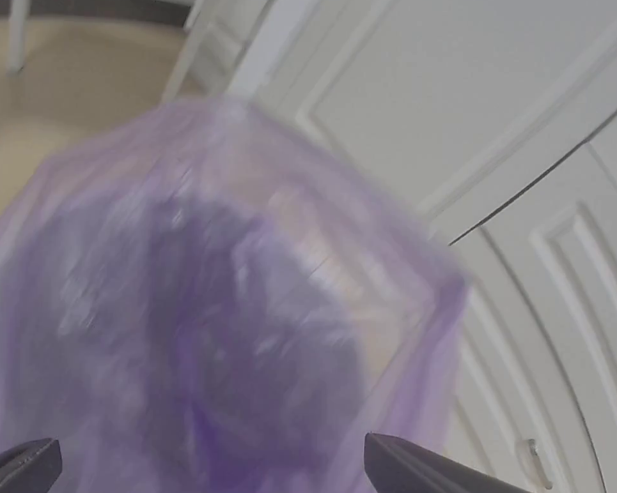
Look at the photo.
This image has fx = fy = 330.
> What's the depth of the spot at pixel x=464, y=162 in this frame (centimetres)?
Approximately 48cm.
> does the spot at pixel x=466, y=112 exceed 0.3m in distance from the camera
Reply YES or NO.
YES
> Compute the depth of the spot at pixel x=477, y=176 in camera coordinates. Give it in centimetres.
It's about 48cm away.
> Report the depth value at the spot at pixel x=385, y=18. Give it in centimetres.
Roughly 49cm from the viewpoint.
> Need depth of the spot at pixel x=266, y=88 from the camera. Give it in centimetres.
It's about 66cm away.
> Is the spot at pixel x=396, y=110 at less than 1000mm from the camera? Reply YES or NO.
YES
